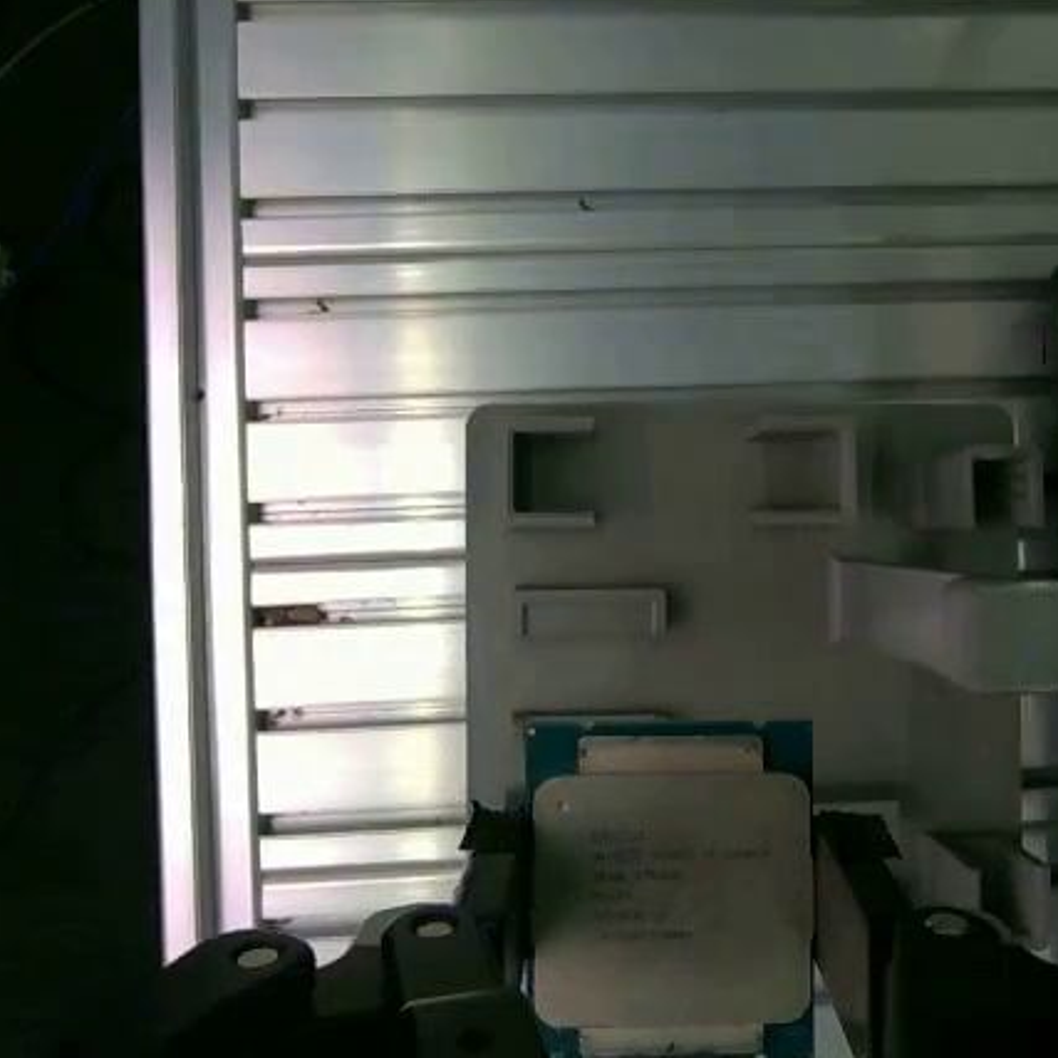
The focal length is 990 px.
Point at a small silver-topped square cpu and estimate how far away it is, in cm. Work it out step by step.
Position in the image: (672, 883)
Edge pixels: (533, 900), (811, 900)
Size in pixels = 811 − 533 = 278 px
True size ≈ 4.3 cm
Depth = focal length × true size / size in pixels = 990 × 4.3 / 278 = 15.3 cm
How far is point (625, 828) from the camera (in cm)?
15.0
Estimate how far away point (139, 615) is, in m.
1.128
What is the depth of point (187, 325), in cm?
37.9
